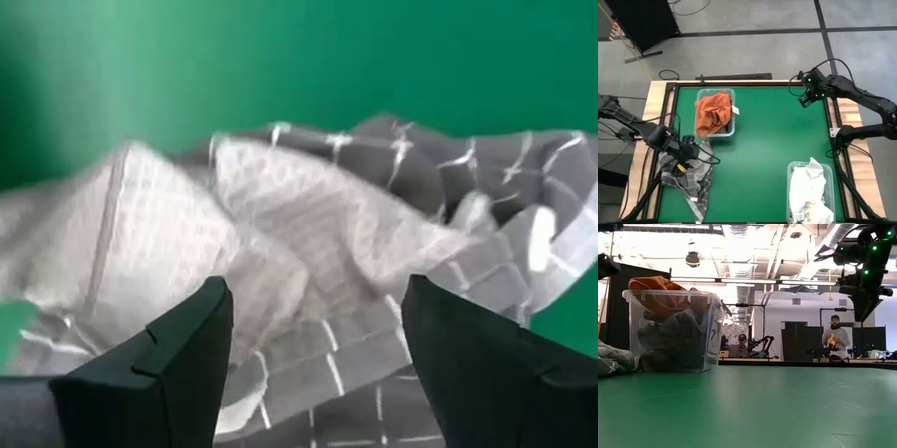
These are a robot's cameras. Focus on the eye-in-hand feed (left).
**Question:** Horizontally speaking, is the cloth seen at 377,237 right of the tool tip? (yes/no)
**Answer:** Yes.

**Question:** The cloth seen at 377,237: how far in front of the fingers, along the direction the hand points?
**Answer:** Roughly 0.072 m.

